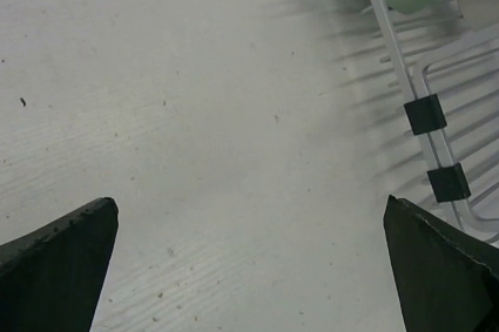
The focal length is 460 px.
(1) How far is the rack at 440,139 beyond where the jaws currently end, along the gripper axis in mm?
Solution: 186 millimetres
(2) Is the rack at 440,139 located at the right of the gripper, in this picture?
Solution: Yep
